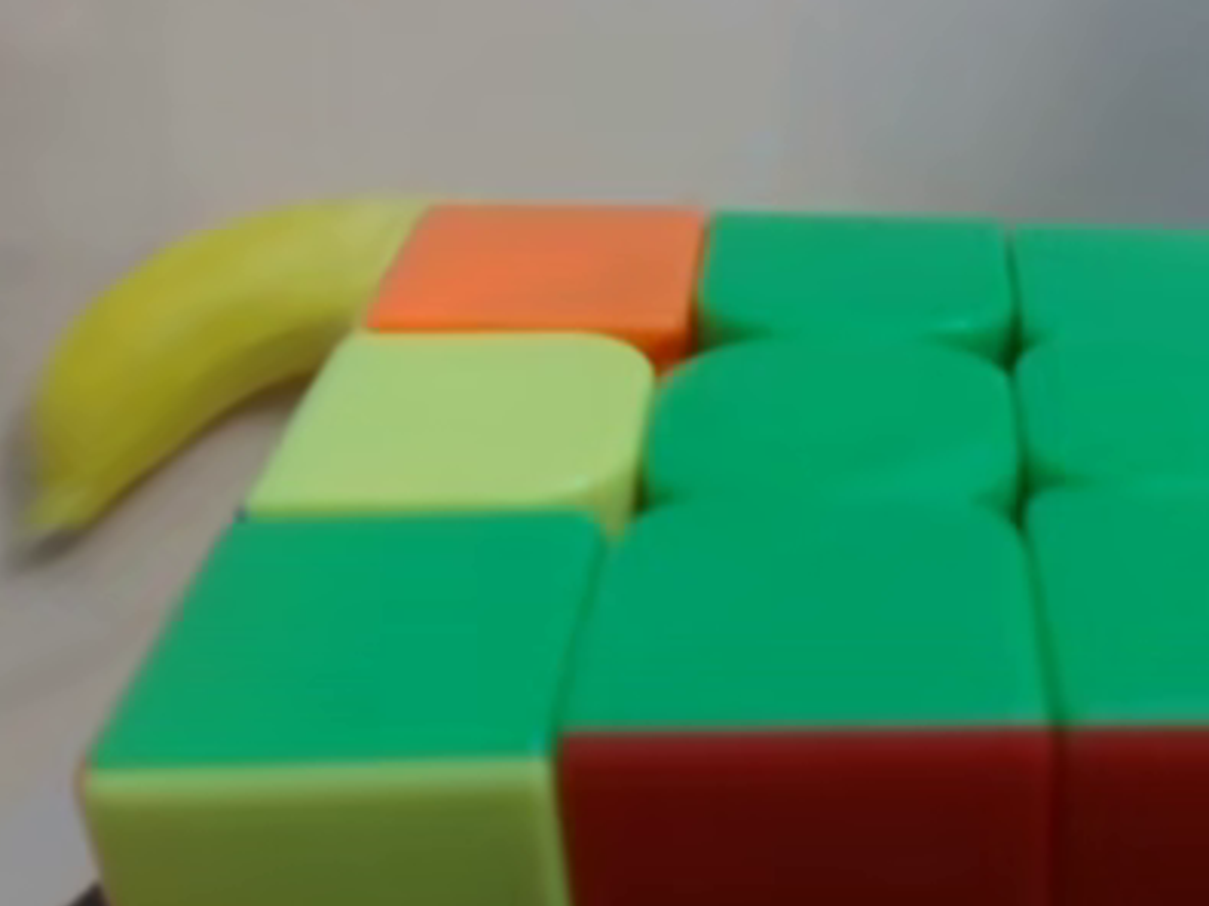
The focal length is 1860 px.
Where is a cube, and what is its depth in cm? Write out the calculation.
Position in the image: (775, 420)
Endpoints: (654, 419), (1015, 425)
Size in pixels = √((1015 - 654)² + (425 - 419)²) = 361 px
True size ≈ 1.8 cm
Depth = focal length · true size / size in pixels = 1860 · 1.8 / 361 = 9.3 cm
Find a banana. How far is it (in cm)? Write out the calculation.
Position in the image: (237, 307)
Endpoints: (148, 258), (244, 400)
Size in pixels = √((244 - 148)² + (400 - 258)²) = 171 px
True size ≈ 3.4 cm
Depth = focal length · true size / size in pixels = 1860 · 3.4 / 171 = 37.0 cm
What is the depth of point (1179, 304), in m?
0.105
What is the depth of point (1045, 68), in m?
0.458
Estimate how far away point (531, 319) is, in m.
0.106
